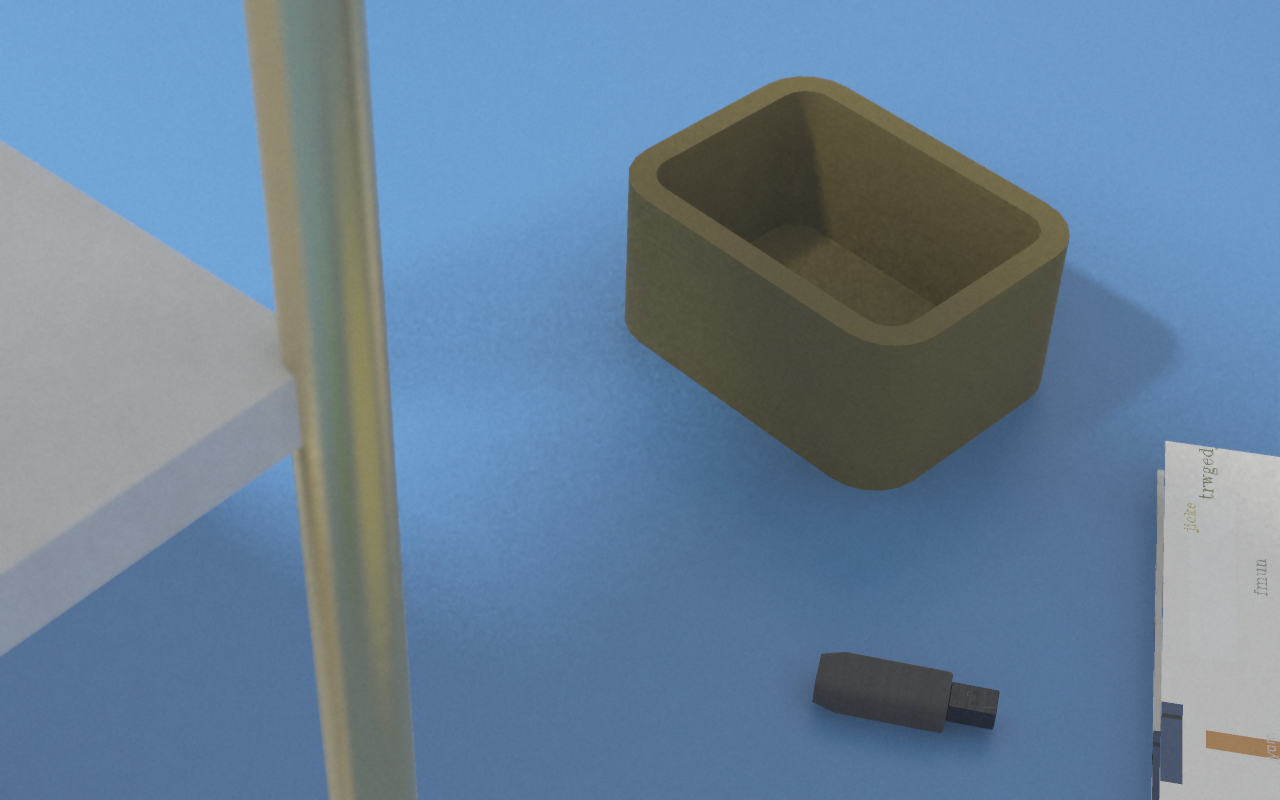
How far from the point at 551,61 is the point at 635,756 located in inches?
12.04

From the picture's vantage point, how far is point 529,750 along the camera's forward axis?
1.809 ft

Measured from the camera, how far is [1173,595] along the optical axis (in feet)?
1.900

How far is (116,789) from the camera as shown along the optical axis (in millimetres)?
539

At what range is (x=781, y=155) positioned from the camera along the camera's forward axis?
26.98 inches

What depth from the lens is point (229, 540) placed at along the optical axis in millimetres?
602

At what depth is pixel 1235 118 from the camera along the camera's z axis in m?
0.761

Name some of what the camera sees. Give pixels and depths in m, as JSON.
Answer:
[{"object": "bin", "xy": [863, 248], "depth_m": 0.691}]

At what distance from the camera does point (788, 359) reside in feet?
2.017

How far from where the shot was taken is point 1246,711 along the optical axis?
1.807ft

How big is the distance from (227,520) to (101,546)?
1.077 feet

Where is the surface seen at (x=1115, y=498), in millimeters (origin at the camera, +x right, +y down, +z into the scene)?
(132, 27, 623)

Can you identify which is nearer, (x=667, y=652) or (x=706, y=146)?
(x=667, y=652)

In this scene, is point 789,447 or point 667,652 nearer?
point 667,652

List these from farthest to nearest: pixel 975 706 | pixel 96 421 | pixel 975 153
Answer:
1. pixel 975 153
2. pixel 975 706
3. pixel 96 421

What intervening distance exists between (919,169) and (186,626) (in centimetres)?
24.8

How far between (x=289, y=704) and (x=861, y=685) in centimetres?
14.3

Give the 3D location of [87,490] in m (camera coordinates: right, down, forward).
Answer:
(-0.069, 0.011, 0.281)
